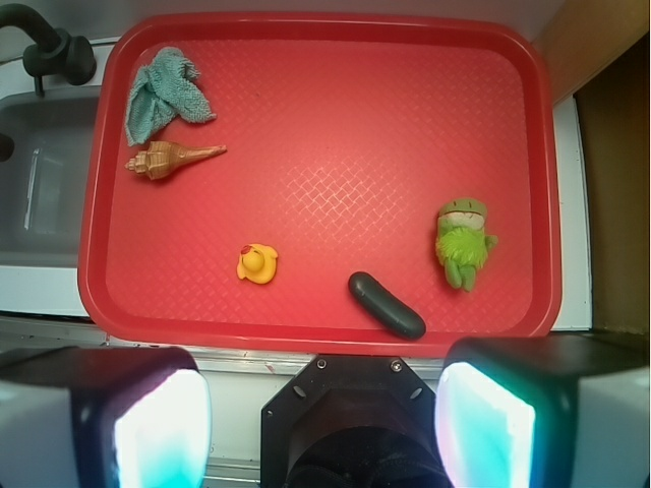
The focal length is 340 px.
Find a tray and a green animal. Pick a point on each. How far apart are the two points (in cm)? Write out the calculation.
Tray: at (327, 62), depth ~ 31.4 cm
Green animal: at (463, 242), depth ~ 26.1 cm
Gap across the image ~ 20.2 cm
Depth gap = 31.4 - 26.1 = 5.3 cm
Straight-line distance = sqrt(gap across the image**2 + depth gap**2) = sqrt(20.2**2 + 5.3**2) = 20.9 cm
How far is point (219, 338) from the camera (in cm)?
27.7
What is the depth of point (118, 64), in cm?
30.9
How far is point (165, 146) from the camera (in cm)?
28.9
